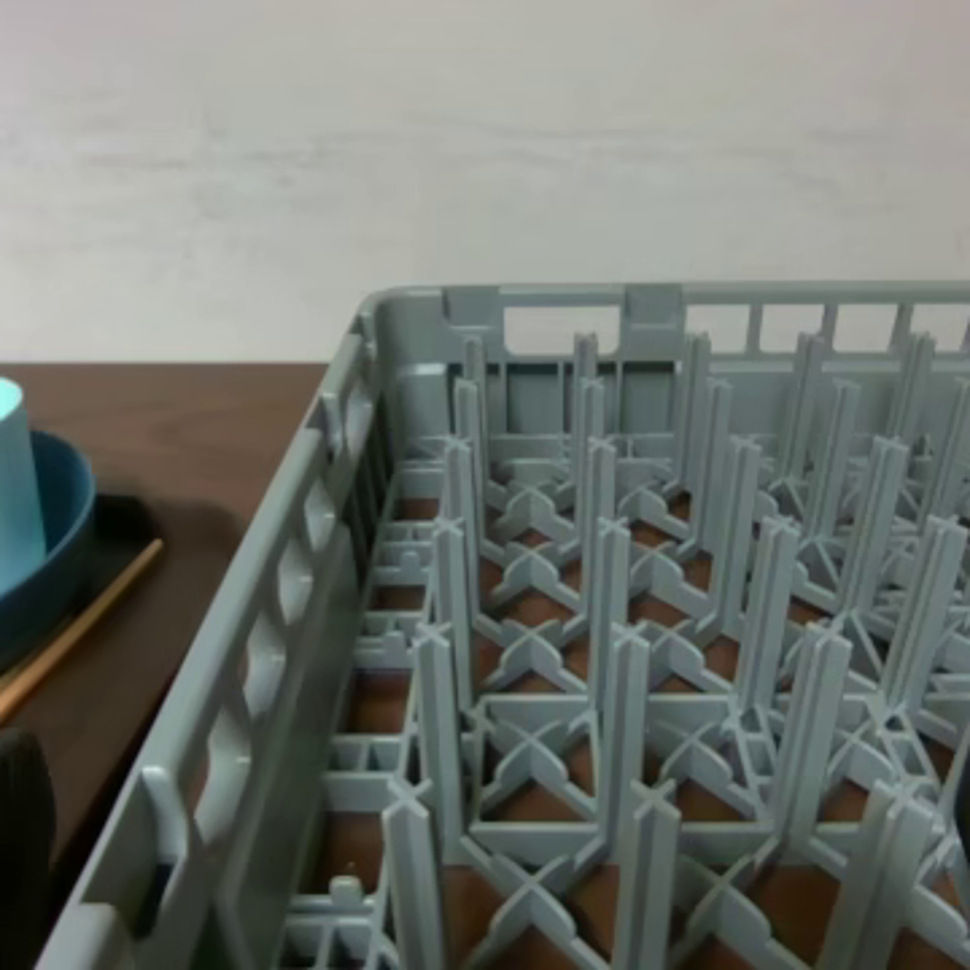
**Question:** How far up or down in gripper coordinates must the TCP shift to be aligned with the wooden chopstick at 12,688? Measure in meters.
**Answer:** Down by 0.138 m.

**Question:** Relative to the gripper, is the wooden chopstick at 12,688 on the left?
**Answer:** yes

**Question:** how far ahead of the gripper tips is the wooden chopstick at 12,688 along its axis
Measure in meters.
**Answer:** About 0.195 m.

